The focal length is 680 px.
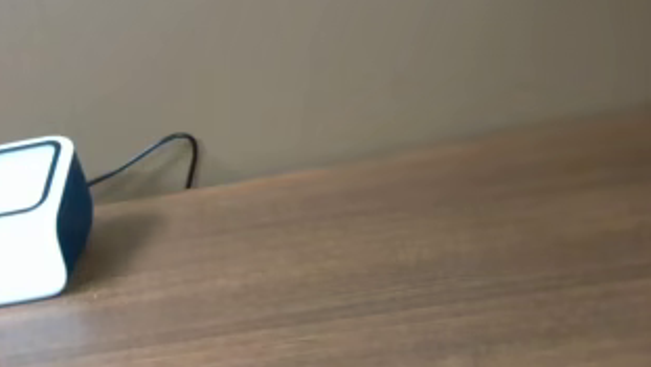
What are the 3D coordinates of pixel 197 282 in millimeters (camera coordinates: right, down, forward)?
(-93, 71, 493)

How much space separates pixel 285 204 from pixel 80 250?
17.0cm

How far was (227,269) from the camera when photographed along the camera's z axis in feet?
1.643

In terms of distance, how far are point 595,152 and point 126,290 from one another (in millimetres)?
390

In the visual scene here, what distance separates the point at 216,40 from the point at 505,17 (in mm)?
252

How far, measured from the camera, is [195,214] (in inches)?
23.37

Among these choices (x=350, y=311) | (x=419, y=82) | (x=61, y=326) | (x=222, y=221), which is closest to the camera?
(x=350, y=311)

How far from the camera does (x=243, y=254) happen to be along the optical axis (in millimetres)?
515

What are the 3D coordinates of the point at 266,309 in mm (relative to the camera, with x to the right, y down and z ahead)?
(-39, 82, 447)

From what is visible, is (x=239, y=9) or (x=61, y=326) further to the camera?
(x=239, y=9)

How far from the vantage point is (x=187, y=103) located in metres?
0.618

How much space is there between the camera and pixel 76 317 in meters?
0.479

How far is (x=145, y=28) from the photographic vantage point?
0.586 meters

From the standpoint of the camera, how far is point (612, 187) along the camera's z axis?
508 millimetres

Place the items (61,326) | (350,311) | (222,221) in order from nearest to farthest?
1. (350,311)
2. (61,326)
3. (222,221)

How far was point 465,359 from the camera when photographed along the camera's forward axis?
0.371m

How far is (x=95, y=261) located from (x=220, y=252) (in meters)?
0.110

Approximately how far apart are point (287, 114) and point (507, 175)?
204 mm

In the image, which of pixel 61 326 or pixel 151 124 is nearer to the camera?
pixel 61 326

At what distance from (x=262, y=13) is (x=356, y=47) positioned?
0.087 metres

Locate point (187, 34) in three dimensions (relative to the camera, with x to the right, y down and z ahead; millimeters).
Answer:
(-120, -129, 588)

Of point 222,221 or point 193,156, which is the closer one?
point 222,221

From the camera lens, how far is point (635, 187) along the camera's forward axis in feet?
1.647
